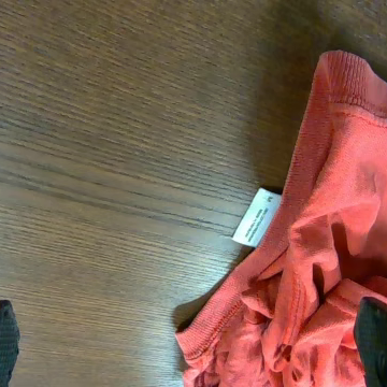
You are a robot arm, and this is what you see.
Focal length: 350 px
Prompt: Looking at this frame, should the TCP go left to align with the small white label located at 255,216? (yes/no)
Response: no

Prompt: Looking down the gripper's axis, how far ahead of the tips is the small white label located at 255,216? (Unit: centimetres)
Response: 9.1 centimetres

